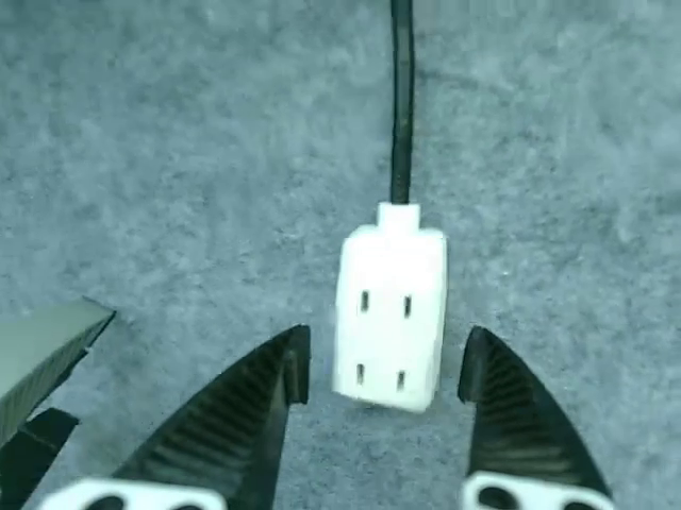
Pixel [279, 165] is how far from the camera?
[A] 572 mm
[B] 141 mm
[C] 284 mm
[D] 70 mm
[B] 141 mm

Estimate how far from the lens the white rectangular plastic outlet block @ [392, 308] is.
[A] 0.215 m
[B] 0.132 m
[B] 0.132 m

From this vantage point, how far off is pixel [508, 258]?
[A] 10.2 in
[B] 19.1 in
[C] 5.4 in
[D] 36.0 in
[C] 5.4 in

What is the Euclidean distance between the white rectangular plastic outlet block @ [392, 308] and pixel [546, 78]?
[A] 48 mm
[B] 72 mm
[B] 72 mm

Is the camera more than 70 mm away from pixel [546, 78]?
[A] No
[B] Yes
[B] Yes

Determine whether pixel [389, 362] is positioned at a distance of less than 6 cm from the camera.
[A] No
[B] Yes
[A] No

